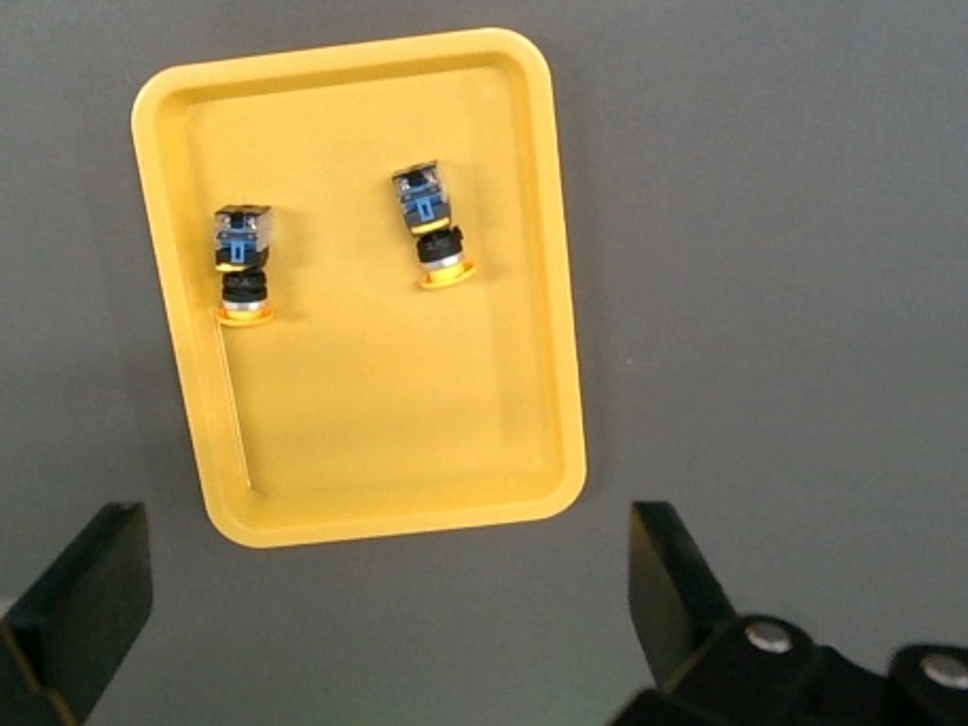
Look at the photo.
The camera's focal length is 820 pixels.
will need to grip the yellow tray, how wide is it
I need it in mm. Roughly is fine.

263mm

